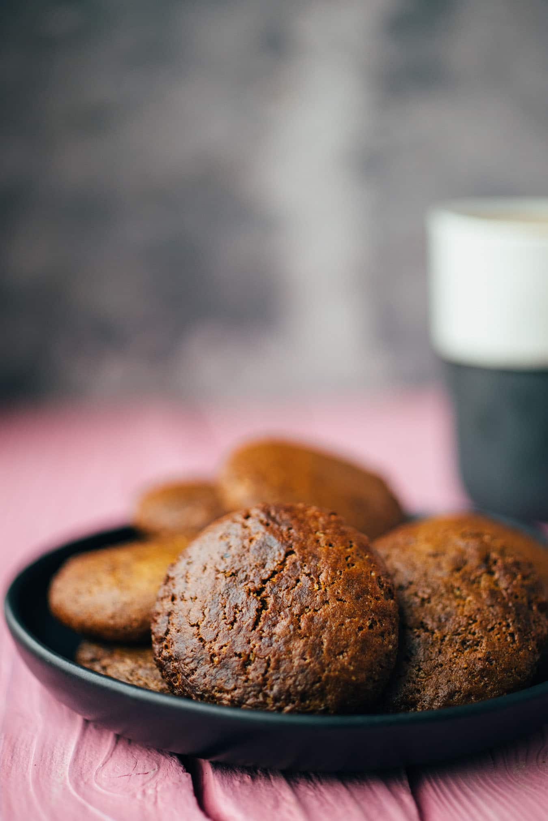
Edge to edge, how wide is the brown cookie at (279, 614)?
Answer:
about 69 mm
